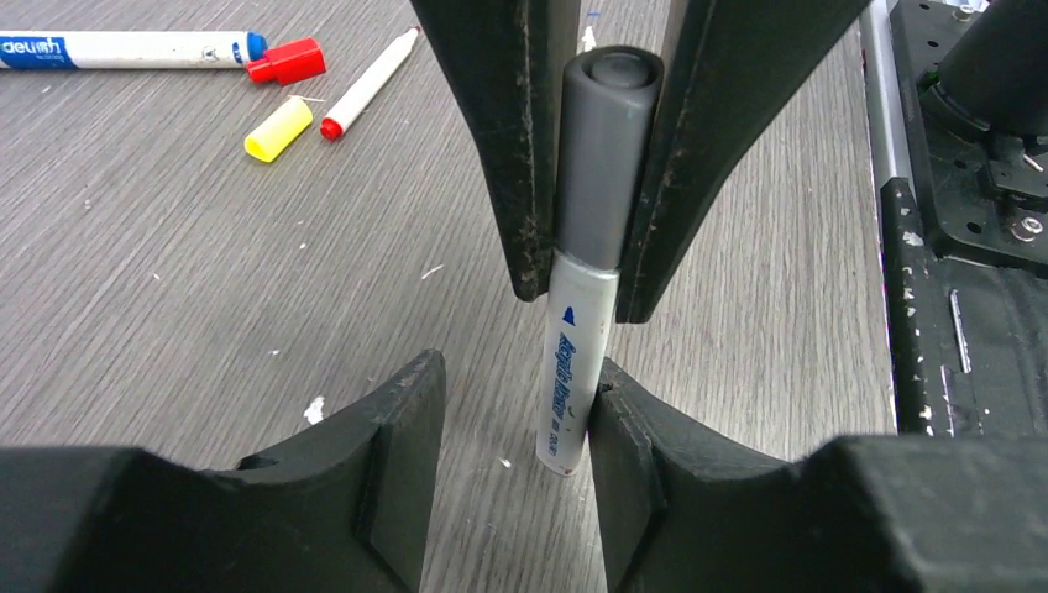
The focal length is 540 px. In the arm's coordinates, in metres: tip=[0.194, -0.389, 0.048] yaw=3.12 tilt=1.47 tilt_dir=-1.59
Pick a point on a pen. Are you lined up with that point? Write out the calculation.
Pen: pixel (571, 371)
Where the gripper would land if lowered straight down: (514, 363)
Offset right in the picture ≈ 0.010 m
Offset up in the picture ≈ -0.021 m
Picture right, in the arm's axes = (cos(yaw), sin(yaw)) = (cos(3.12), sin(3.12)) = (-1.000, 0.022)
Picture up, in the arm's axes = (-sin(yaw), cos(yaw)) = (-0.022, -1.000)
Move = offset right * picture right + offset up * picture up = 0.010 * (-1.000, 0.022) + (-0.021) * (-0.022, -1.000) = (-0.010, 0.021) m
New position = tip + move = (0.194, -0.389) + (-0.010, 0.021) = (0.184, -0.368) m
Length of the move = sqrt((-0.010)^2 + 0.021^2) = 0.023 m
Lined up (within 0.02 m)? 0.023 >= 0.02, so no
